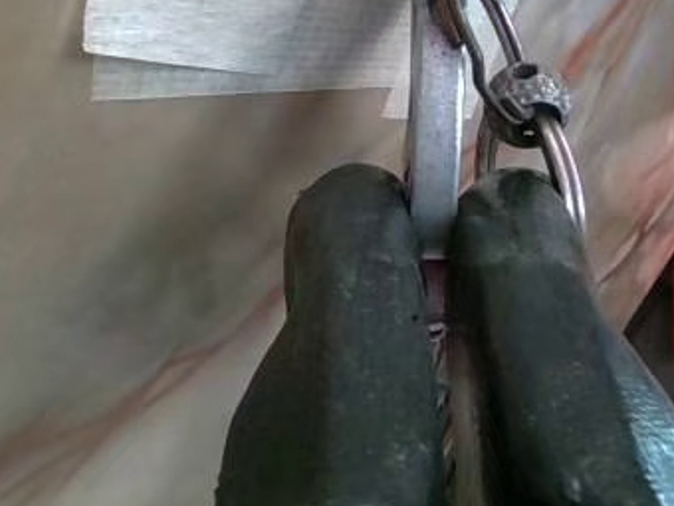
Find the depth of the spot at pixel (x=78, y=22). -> Somewhere near 8.1 cm.
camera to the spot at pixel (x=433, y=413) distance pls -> Somewhere near 6.3 cm.
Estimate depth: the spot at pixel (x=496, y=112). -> About 10.5 cm.
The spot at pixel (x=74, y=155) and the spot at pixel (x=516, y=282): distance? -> Roughly 5.1 cm.
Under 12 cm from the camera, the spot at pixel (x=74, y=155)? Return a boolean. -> True
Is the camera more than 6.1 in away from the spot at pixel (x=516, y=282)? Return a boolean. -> False
